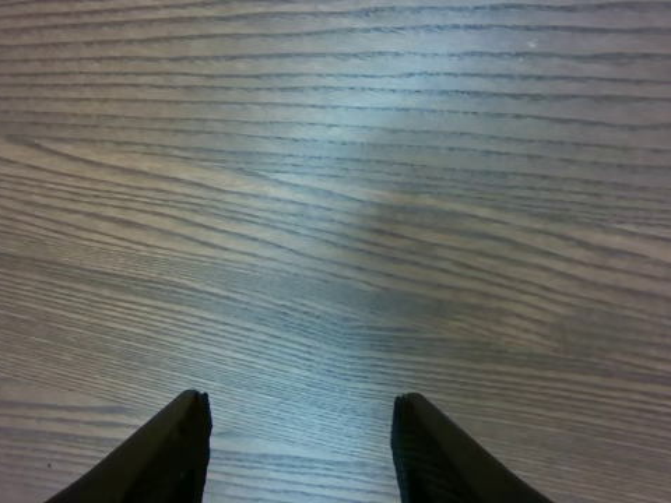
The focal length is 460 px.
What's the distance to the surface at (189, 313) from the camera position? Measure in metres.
Maybe 0.264m.
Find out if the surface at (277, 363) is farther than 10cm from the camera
yes
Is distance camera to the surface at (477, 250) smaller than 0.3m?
yes
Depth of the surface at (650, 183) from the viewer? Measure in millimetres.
225mm.
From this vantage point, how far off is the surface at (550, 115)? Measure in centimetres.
It's about 22.2cm away.
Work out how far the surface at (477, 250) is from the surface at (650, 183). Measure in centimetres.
Around 8.3cm, point to point.
